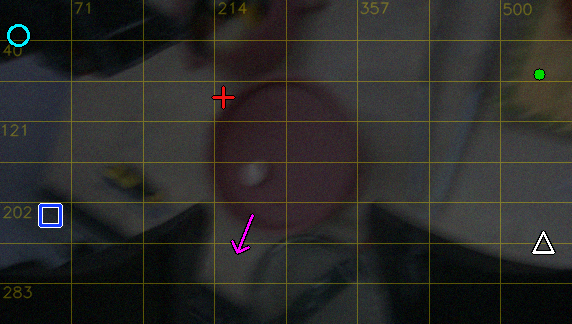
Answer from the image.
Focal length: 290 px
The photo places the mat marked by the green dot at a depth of 263 millimeters.
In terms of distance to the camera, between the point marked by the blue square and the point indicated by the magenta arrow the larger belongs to the point marked by the blue square.
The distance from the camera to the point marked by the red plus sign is 410 millimeters.
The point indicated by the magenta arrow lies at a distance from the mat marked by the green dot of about 371 millimeters.
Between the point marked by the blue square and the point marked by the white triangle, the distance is 722 millimeters.
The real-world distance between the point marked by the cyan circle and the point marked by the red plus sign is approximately 236 millimeters.
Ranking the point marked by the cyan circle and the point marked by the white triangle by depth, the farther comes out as the point marked by the white triangle.
